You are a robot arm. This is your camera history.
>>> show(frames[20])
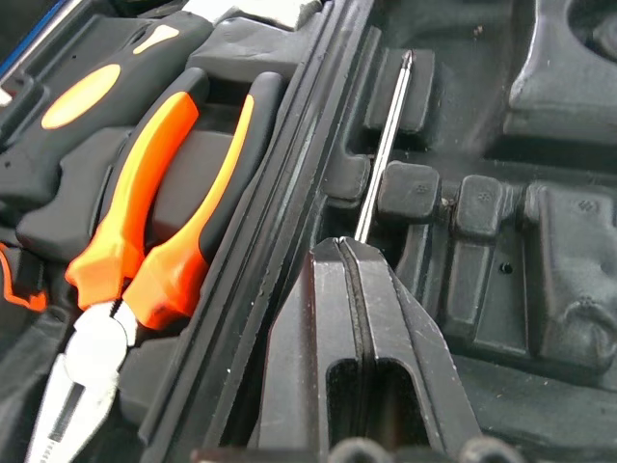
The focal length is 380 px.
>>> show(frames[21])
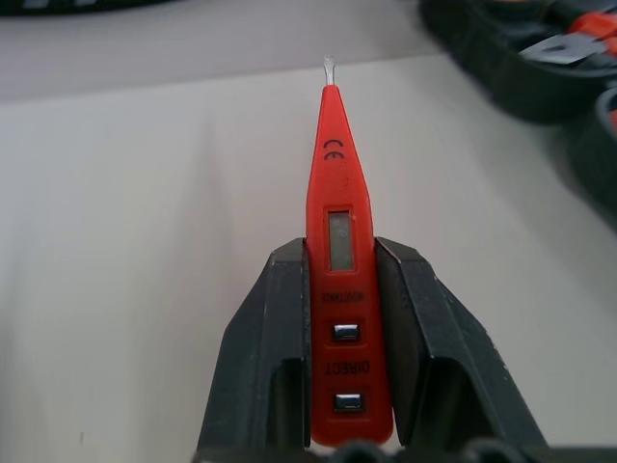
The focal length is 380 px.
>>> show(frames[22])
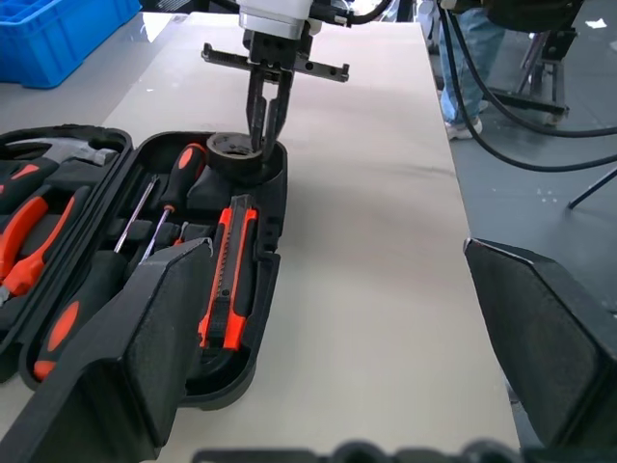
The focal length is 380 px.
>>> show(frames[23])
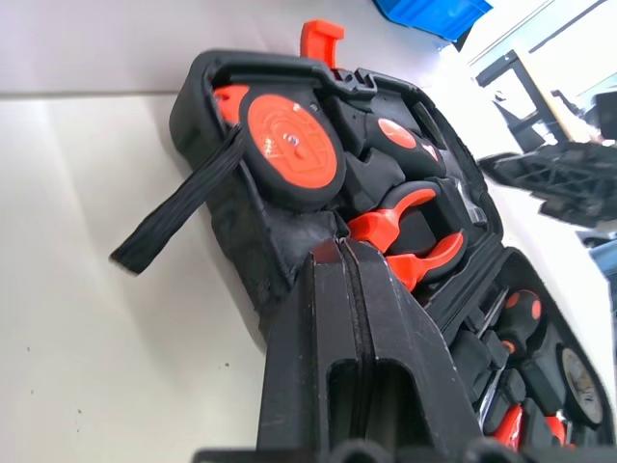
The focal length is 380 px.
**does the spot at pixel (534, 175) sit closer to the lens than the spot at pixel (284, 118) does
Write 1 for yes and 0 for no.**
0

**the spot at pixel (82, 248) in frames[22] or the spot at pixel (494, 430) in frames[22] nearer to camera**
The spot at pixel (494, 430) in frames[22] is closest.

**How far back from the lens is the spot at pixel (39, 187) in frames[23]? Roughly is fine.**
The camera is 12 centimeters from the spot at pixel (39, 187) in frames[23].

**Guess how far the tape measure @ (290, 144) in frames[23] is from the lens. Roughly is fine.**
The camera is 15 centimeters from the tape measure @ (290, 144) in frames[23].

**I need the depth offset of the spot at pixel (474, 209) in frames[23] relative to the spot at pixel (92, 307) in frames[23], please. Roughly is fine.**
The gap is 15 centimeters.

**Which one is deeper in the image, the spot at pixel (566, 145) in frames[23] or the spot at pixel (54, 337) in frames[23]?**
The spot at pixel (566, 145) in frames[23] is farther.

